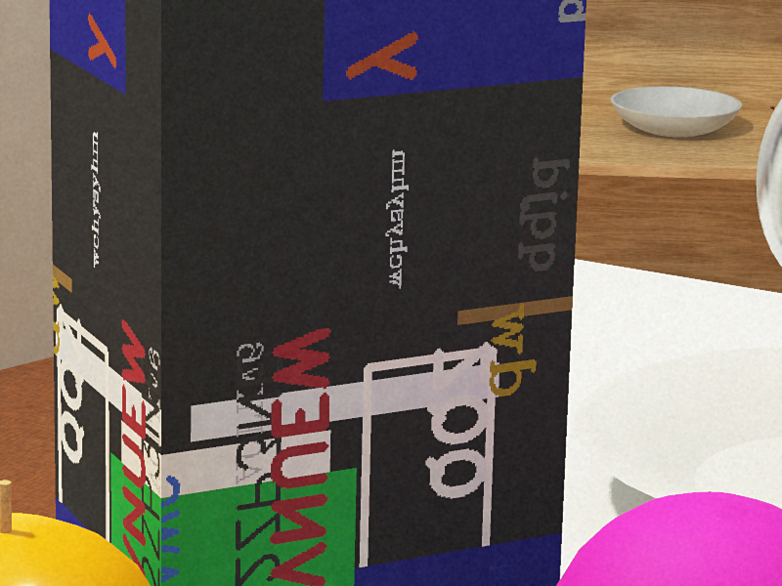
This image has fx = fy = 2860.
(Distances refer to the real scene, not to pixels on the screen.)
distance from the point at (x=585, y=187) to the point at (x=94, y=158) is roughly 2.05m
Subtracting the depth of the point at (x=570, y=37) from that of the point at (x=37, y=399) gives 2.81m.
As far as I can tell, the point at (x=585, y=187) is 2.63m from the camera.
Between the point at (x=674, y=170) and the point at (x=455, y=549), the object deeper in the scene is the point at (x=674, y=170).
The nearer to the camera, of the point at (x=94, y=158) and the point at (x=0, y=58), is the point at (x=94, y=158).
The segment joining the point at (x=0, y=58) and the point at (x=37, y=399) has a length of 0.41m.
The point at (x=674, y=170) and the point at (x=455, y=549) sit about 1.81m from each other.
